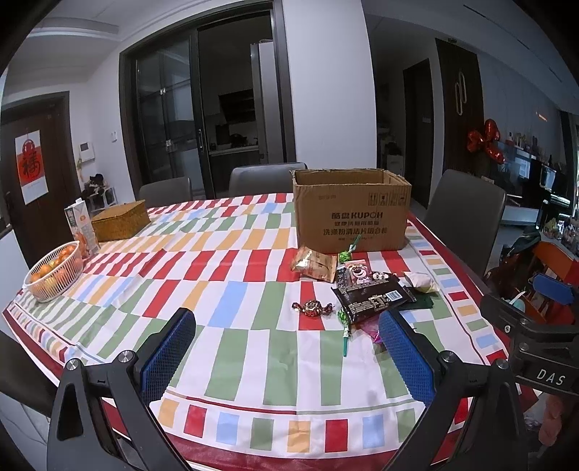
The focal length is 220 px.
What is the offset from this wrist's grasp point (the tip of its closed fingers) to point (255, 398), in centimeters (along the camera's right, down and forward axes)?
(-3.5, 13.6, 7.6)

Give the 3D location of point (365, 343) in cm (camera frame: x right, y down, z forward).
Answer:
(10.4, 12.8, 26.3)

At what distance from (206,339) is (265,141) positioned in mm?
1761

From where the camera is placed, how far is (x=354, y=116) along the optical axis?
4.372 ft

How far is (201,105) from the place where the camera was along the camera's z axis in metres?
1.448

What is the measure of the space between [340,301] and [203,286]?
255mm

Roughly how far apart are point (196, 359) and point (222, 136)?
160.69 inches

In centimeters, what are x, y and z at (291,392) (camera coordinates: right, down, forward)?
(0.5, 16.4, 21.1)

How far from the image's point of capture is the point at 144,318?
320 millimetres

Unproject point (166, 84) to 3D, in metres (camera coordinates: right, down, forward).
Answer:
(-1.053, -1.412, 1.345)

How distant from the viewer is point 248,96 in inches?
121.88

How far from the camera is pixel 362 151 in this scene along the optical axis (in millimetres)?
1458

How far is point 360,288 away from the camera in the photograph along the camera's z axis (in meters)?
0.304

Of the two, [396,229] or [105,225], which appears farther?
[105,225]

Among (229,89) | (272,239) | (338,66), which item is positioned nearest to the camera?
(272,239)

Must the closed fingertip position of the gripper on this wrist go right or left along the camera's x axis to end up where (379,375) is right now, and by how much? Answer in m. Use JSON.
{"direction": "right", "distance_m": 0.110}

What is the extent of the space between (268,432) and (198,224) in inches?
24.85

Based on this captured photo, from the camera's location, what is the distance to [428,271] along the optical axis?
1.234ft

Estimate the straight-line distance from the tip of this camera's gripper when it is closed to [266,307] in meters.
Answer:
0.222

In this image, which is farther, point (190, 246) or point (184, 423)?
point (190, 246)

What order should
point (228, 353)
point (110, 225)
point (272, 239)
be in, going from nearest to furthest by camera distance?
1. point (228, 353)
2. point (272, 239)
3. point (110, 225)

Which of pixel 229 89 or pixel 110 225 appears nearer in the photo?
pixel 110 225

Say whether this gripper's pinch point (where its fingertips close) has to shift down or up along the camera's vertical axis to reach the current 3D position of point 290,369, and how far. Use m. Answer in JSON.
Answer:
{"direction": "down", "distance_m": 0.114}

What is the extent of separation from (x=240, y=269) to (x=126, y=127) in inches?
81.95

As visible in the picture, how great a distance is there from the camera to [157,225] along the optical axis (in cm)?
72.4

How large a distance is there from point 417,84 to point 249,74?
2.666 meters

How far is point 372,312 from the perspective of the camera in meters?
0.275
